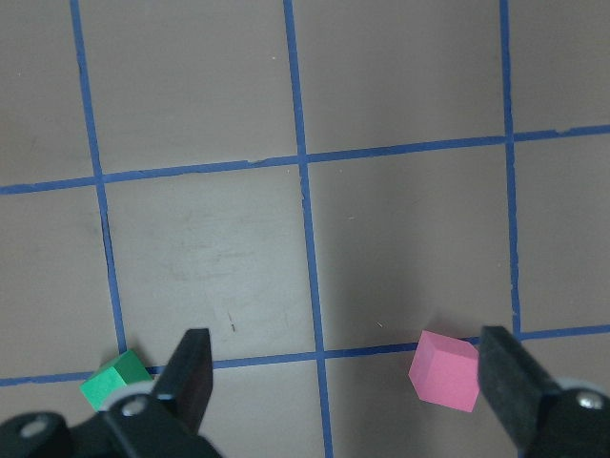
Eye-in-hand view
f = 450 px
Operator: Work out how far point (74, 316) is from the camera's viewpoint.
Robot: The depth is 0.532 m.
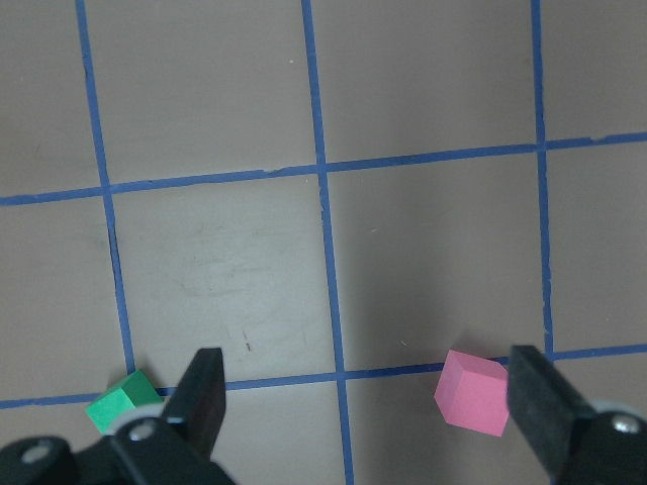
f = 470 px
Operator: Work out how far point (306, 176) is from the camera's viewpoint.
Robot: The depth is 0.511 m.
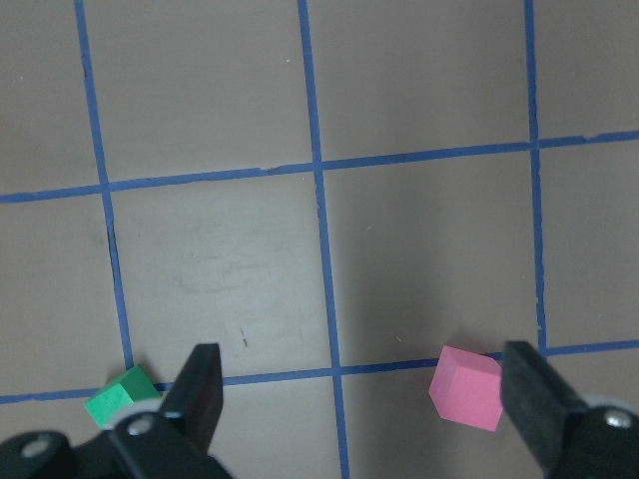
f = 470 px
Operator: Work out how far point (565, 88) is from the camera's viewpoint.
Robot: The depth is 0.501 m.
